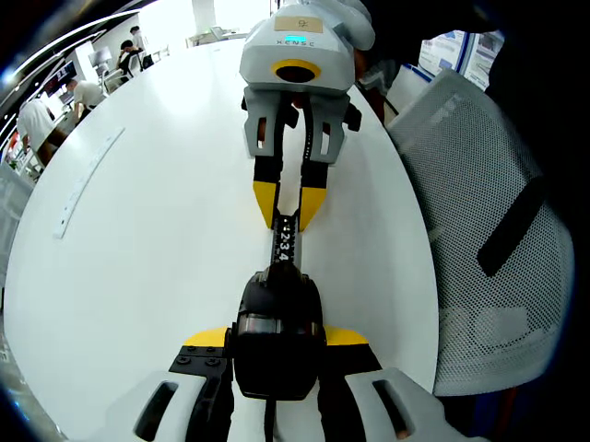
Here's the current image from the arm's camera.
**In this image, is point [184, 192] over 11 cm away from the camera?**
yes

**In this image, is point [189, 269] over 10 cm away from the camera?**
yes

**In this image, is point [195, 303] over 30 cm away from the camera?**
no

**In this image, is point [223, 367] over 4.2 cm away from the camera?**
yes

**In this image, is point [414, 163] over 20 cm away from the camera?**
yes

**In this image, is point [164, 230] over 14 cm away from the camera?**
yes

